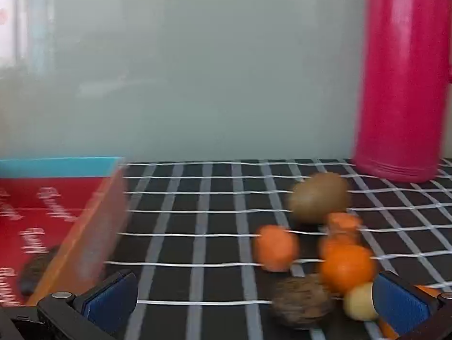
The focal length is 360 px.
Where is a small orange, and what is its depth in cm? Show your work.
Location: (276, 246)
Opposite edges: (276, 225), (276, 271)
Apparent span = 271 − 225 = 46 px
True span ≈ 3.6 cm
Depth = focal length × true span ÷ apparent span = 360 × 3.6 ÷ 46 = 28.2 cm
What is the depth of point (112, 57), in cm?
47.9
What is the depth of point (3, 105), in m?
0.48
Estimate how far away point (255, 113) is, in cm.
53.2
